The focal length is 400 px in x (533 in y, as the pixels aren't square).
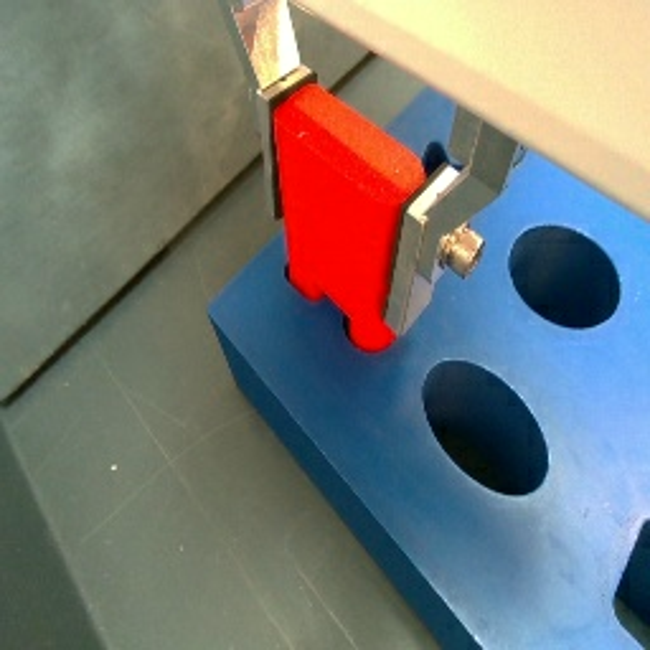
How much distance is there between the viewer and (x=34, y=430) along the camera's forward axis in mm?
211

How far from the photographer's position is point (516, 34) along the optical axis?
62mm

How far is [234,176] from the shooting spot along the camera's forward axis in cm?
27.7

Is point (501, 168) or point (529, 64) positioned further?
point (501, 168)

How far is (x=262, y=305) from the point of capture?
0.171 m

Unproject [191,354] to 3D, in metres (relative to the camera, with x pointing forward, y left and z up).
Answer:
(0.223, 0.070, -0.011)

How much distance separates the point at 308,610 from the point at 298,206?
120mm

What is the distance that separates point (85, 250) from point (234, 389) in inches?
4.43

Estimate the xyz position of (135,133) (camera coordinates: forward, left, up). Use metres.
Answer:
(0.245, 0.113, 0.091)

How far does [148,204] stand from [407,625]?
224 mm

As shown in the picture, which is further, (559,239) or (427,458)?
(559,239)

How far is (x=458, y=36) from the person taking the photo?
0.220ft

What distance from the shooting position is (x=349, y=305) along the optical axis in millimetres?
145

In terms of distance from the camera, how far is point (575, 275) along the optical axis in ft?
0.595

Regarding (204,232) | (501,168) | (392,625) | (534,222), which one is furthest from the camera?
(204,232)

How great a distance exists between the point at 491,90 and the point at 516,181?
14.0 cm

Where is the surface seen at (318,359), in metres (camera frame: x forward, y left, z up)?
(0.156, -0.001, -0.009)

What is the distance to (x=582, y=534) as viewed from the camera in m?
0.119

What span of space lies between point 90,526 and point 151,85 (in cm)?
19.6

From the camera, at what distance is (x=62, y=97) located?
22.6 cm

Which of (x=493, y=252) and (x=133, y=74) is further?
(x=133, y=74)

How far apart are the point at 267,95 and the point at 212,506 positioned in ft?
0.443

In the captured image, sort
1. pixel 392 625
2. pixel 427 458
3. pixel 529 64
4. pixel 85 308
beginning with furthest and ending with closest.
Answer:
pixel 85 308, pixel 392 625, pixel 427 458, pixel 529 64
